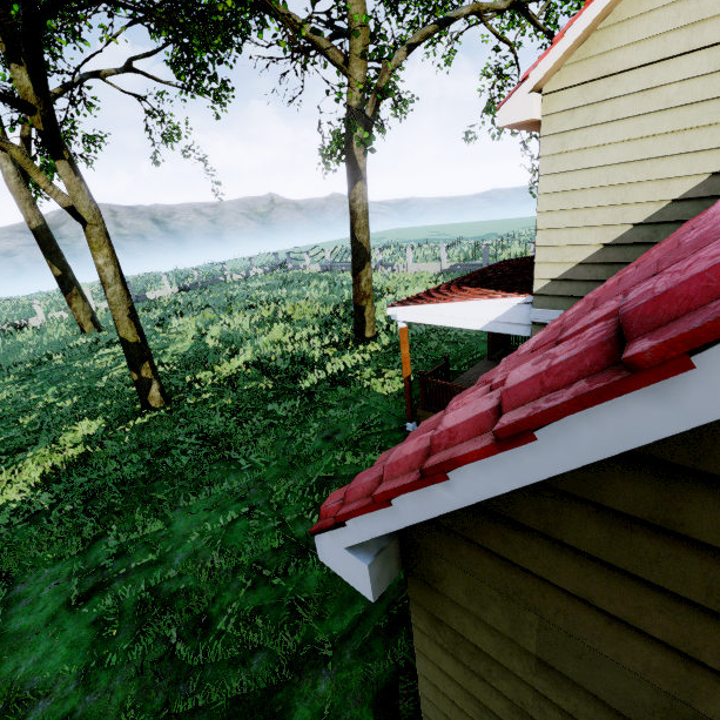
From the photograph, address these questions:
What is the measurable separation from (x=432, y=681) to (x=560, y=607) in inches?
60.6

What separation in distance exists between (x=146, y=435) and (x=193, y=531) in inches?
188

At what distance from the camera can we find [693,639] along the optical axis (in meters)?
1.28

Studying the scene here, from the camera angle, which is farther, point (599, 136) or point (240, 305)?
point (240, 305)

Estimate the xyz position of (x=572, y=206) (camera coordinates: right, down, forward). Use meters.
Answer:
(3.02, -2.18, 5.34)

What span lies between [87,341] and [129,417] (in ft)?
44.1

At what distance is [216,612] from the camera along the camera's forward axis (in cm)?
557

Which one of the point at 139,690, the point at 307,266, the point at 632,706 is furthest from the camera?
the point at 307,266

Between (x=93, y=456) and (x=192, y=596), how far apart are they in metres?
6.21

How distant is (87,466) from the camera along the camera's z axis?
31.3ft

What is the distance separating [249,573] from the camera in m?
6.12

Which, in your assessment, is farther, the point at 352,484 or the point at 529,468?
the point at 352,484

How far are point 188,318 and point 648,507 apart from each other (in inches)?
1003

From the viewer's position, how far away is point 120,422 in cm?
1156

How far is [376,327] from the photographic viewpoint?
17.3 metres

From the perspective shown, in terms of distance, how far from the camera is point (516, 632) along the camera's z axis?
1.85 metres

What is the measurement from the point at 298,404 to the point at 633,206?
9229mm

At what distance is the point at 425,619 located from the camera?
2391 millimetres

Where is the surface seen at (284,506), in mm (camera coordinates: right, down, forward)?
(-1492, 2918, 7462)

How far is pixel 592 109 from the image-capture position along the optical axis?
4.84 meters

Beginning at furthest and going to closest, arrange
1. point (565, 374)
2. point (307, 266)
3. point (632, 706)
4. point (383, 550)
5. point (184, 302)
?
1. point (307, 266)
2. point (184, 302)
3. point (383, 550)
4. point (632, 706)
5. point (565, 374)

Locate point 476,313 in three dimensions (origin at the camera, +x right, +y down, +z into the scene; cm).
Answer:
(217, -88, 701)
